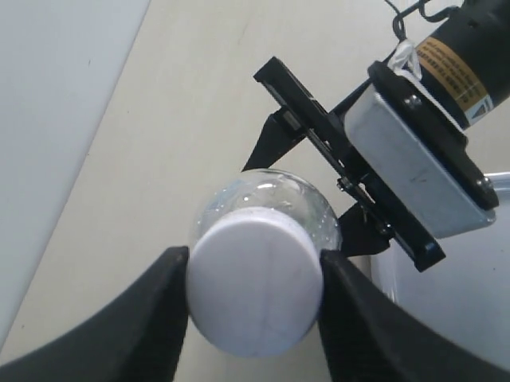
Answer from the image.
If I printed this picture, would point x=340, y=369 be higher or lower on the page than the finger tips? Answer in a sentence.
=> In the picture, point x=340, y=369 appears lower than the finger tips.
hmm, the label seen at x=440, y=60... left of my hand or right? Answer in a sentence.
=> In this image, the label seen at x=440, y=60 sits on the gripper's right.
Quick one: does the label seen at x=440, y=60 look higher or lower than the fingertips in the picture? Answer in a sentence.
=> In the picture, the label seen at x=440, y=60 appears higher than the fingertips.
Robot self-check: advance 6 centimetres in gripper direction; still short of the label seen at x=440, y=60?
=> Yes.
